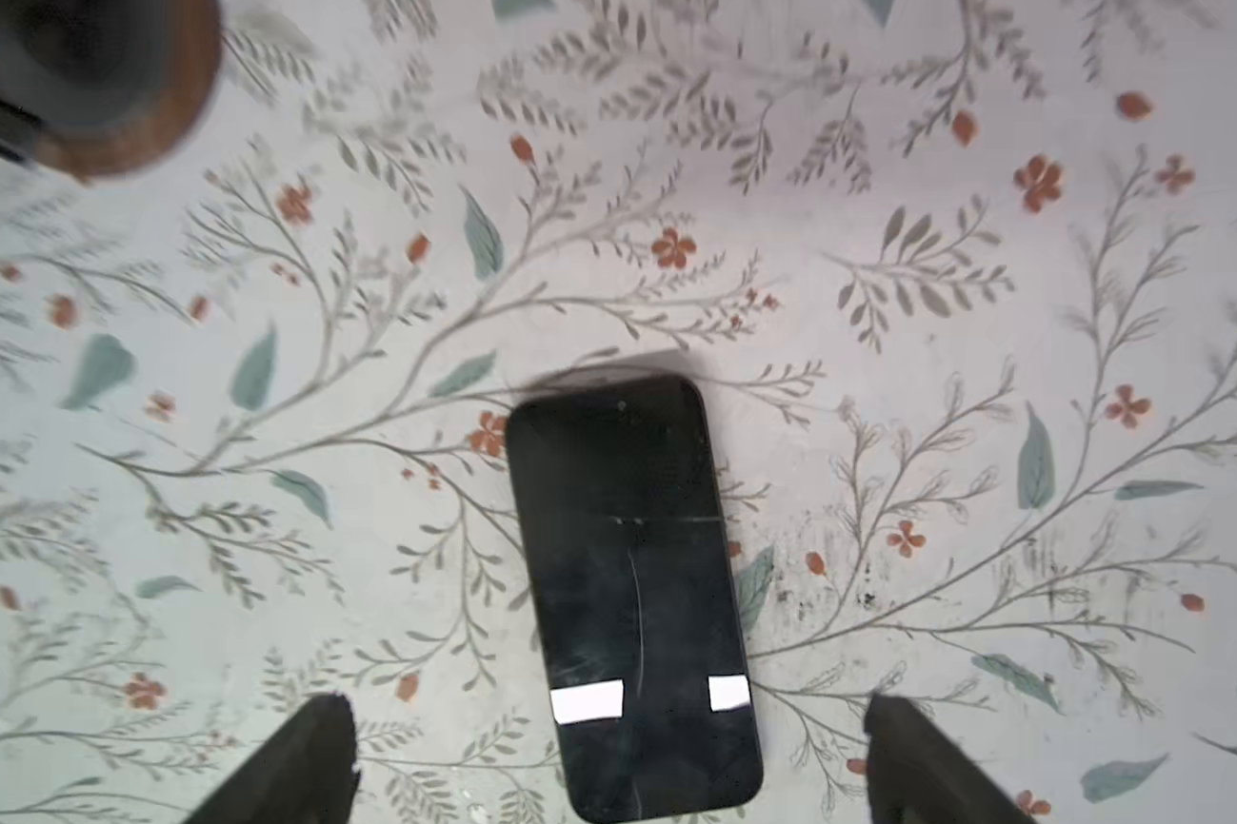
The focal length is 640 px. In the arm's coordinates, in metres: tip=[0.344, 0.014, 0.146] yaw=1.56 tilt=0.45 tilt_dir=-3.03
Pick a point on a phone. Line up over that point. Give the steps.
Phone: at (620, 515)
Where the gripper would land: (625, 517)
Error right in the image ≈ -0.002 m
Error up in the image ≈ 0.001 m
Image right, in the arm's axes = (cos(yaw), sin(yaw)) = (cos(1.56), sin(1.56)) = (0.011, 1.000)
Image up, in the arm's axes = (-sin(yaw), cos(yaw)) = (-1.000, 0.011)
Move = error right × image right + error up × image up = -0.002 × (0.011, 1.000) + 0.001 × (-1.000, 0.011) = (-0.001, -0.002) m
Goal = tip + move = (0.344, 0.014) + (-0.001, -0.002) = (0.343, 0.012) m
Distance to move = √((-0.001)² + (-0.002)²) = 0.002 m
Already lined up (within 0.02 m)? 0.002 < 0.02, so yes
